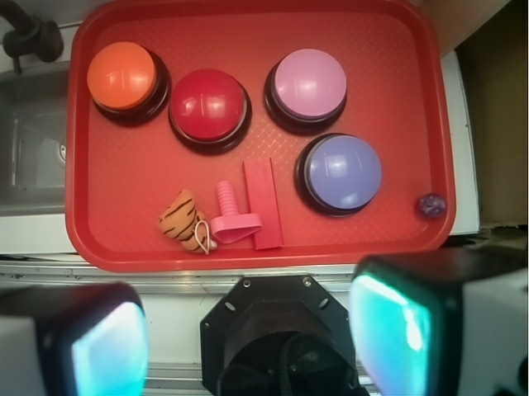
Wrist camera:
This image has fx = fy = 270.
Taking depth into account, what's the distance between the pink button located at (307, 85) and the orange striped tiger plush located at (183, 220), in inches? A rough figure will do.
7 in

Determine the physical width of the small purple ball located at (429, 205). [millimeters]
28 mm

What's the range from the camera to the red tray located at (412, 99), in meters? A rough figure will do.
0.29 m

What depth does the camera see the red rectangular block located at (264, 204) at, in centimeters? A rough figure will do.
27 cm

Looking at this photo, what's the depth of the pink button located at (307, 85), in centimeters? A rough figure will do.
25 cm

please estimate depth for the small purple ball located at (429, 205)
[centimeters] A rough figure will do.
28 cm

